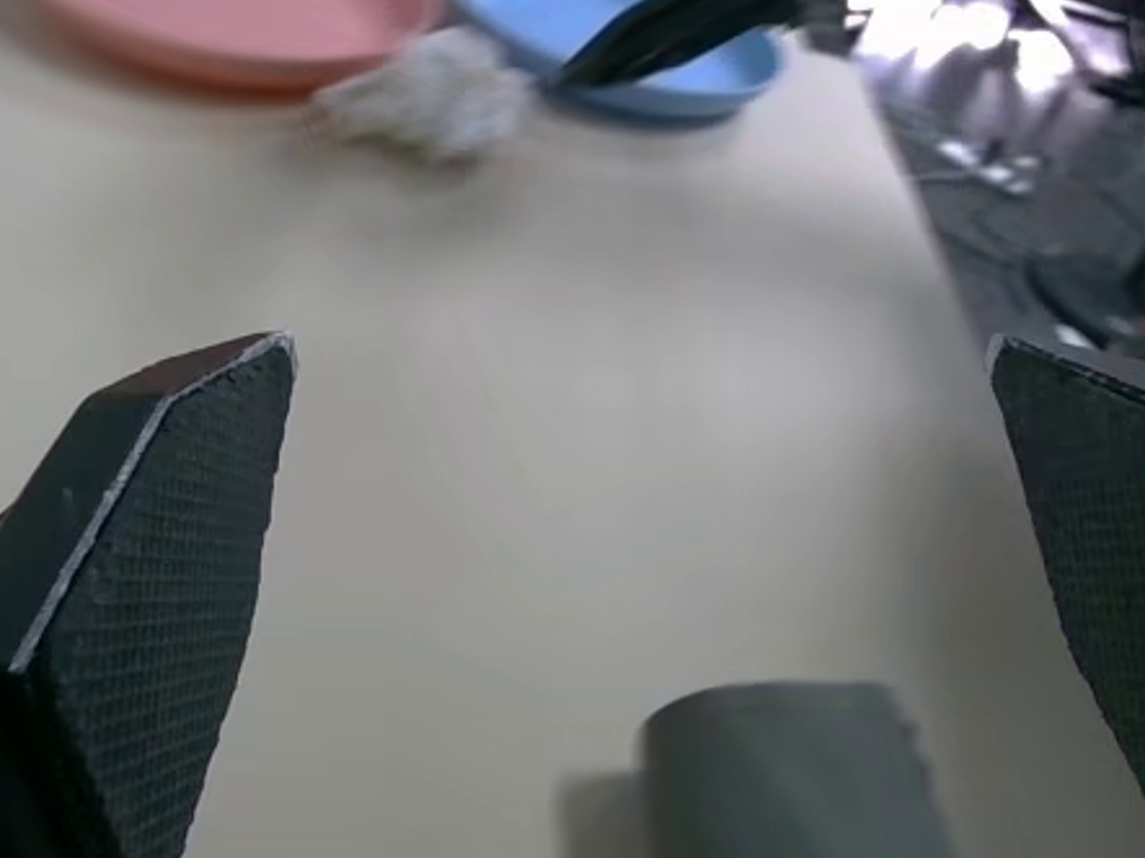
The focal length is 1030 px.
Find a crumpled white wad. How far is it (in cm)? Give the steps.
Pixel: (425, 91)
Edges: (394, 54), (457, 164)
Size in pixels = sqrt((457 - 394)**2 + (164 - 54)**2) = 127 px
True size ~ 5.3 cm
Depth = focal length * true size / size in pixels = 1030 * 5.3 / 127 = 43.0 cm
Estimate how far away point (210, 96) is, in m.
0.422
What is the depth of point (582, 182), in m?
0.446
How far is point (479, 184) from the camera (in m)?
0.421
